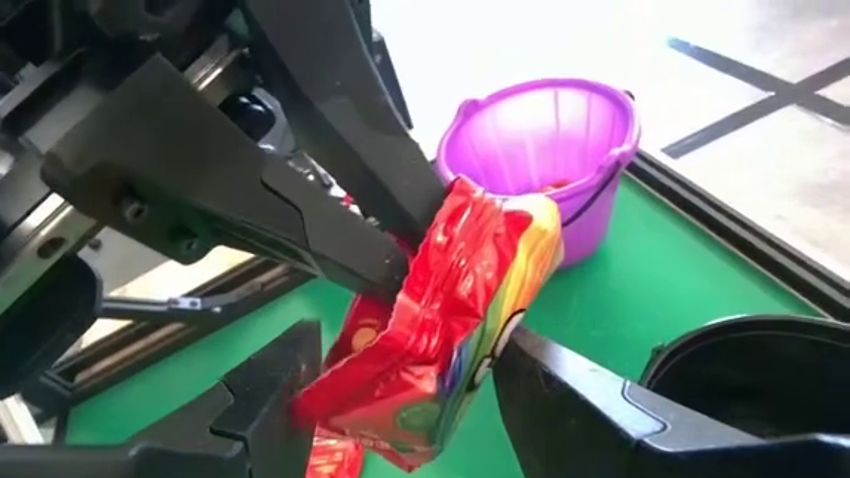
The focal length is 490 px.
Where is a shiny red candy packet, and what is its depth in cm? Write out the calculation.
Location: (416, 348)
Edges: (357, 440), (504, 204)
Apparent span = √((504 - 357)² + (440 - 204)²) = 278 px
Physical span ≈ 5.0 cm
Distance = focal length × physical span / apparent span = 490 × 5.0 / 278 = 8.8 cm
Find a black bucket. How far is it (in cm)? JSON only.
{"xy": [755, 370], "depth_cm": 29.4}
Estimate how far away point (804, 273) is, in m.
0.374
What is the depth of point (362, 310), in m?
0.099
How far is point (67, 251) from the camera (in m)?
0.110
